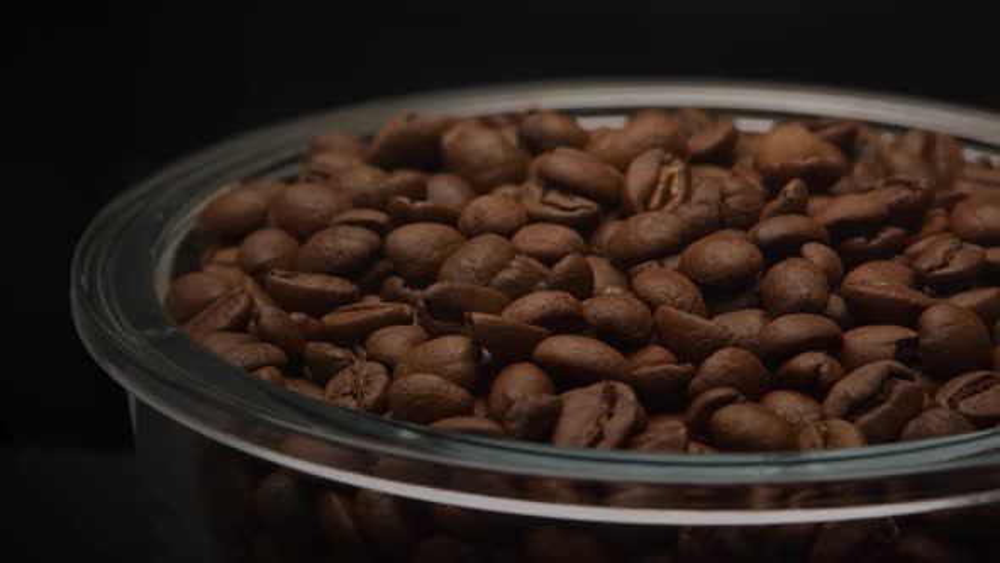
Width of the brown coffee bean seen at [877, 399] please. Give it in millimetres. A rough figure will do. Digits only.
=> 9
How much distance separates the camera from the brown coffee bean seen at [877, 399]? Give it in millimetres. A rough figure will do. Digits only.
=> 207
